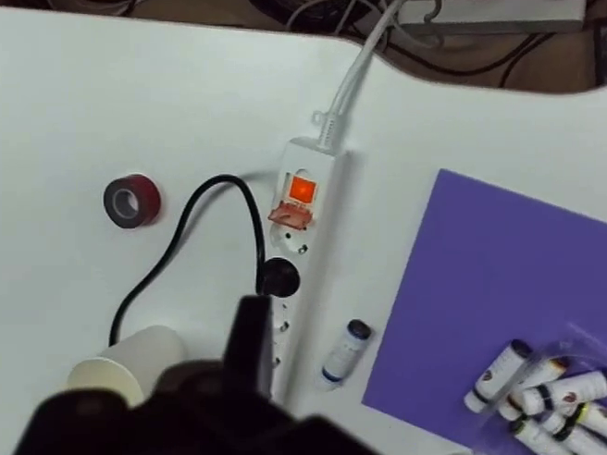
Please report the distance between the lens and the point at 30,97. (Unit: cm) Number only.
71.9
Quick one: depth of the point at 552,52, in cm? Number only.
121.1
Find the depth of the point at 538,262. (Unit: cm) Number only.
58.7
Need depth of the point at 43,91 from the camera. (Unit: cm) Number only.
71.2
